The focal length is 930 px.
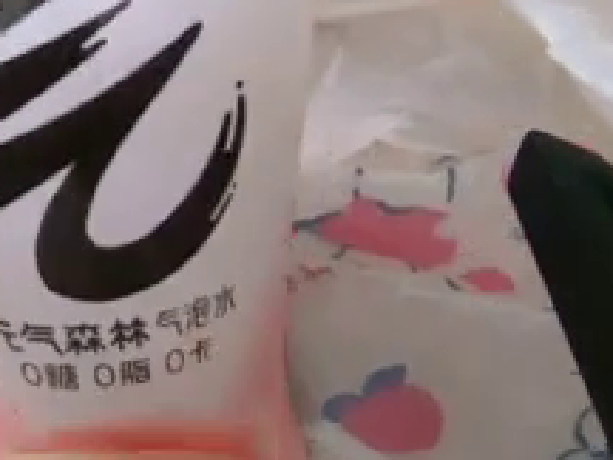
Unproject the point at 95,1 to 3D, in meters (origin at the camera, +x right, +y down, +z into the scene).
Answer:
(-0.021, -0.023, 0.089)

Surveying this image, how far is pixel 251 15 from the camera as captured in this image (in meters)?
0.100

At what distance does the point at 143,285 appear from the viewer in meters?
0.110

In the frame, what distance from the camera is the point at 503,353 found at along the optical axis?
283 millimetres

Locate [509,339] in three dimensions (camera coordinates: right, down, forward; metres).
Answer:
(0.056, 0.031, 0.289)

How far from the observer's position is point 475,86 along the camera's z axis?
322mm

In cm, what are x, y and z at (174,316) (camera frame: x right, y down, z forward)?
(-1.7, 1.1, 11.9)

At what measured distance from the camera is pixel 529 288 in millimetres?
309

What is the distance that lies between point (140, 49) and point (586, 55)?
0.211 m

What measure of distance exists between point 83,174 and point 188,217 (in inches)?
0.58

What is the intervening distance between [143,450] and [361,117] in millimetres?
222

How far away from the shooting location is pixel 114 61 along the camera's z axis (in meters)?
0.093

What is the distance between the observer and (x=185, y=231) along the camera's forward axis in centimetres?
11.0

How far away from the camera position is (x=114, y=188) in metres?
0.102

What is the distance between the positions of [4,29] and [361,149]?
0.848ft

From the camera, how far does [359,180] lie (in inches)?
13.39
